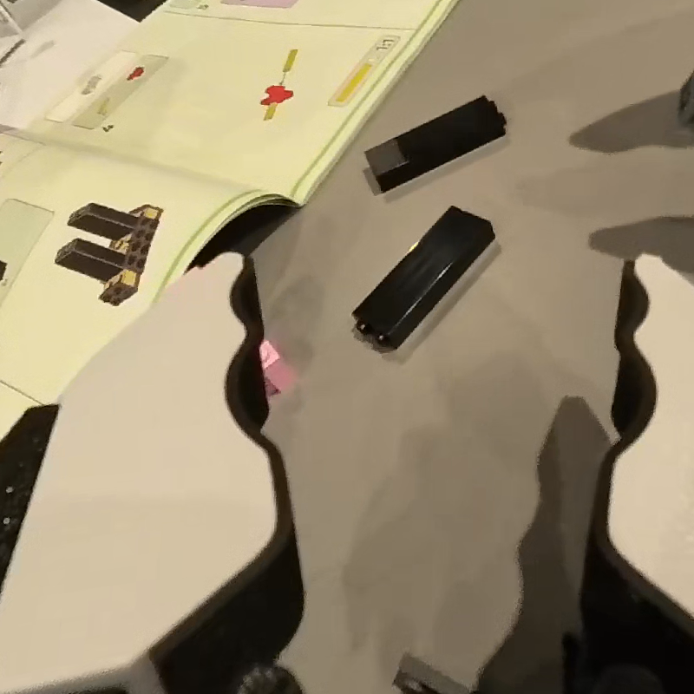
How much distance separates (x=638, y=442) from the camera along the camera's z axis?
8.1 cm

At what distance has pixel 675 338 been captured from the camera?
0.10 meters

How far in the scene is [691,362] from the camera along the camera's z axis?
92 millimetres

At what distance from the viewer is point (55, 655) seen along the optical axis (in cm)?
6.8

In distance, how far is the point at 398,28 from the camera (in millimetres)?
297

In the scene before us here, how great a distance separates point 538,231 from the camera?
0.687 feet

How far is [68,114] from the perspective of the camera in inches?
13.77

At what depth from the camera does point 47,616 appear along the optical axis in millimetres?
71

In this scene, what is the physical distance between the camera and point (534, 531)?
0.16 meters
